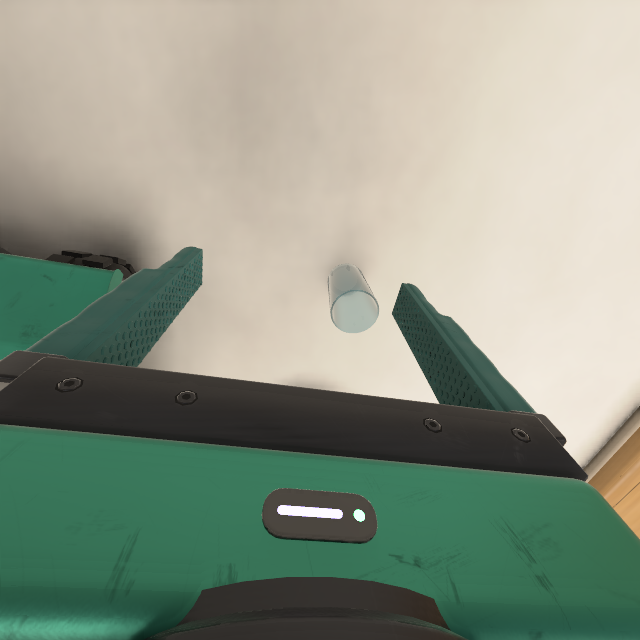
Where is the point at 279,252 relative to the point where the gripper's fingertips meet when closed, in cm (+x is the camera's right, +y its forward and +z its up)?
(-3.2, 12.9, 4.8)

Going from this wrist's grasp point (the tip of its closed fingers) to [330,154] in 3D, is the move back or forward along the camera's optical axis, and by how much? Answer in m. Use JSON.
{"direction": "forward", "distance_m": 0.086}

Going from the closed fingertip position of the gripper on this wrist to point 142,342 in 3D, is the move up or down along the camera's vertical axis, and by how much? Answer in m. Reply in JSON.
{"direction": "down", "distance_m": 0.033}

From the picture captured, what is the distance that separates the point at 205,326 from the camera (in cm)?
37.5

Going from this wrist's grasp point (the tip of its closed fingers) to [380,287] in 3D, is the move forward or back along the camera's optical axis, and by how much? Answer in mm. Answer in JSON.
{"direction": "forward", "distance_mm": 153}

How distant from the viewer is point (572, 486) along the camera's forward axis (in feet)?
0.221

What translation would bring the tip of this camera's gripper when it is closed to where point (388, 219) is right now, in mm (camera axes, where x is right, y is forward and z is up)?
(82, 117, 80)

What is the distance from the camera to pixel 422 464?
0.066 metres

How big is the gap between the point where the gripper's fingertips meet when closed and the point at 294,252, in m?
0.139

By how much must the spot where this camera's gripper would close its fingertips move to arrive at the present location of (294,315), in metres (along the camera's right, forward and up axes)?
(-0.019, 0.166, -0.019)

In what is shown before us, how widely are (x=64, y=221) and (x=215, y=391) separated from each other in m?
0.352

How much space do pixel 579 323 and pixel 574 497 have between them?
428 millimetres

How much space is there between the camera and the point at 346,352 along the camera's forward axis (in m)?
0.401

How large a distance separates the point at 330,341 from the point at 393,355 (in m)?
0.086

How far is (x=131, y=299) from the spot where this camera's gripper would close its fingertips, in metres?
0.106

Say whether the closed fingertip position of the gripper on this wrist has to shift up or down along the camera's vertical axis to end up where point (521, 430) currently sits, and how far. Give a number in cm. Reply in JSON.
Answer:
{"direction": "down", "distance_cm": 5.3}

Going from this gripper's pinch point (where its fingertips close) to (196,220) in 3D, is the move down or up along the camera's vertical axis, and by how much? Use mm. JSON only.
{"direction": "up", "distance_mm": 77}

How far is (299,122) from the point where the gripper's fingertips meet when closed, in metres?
0.170

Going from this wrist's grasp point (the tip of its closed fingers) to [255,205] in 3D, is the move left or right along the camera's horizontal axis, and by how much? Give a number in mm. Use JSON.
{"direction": "left", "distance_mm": 53}

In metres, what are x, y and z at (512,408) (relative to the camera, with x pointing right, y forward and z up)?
(0.066, 0.106, -0.030)
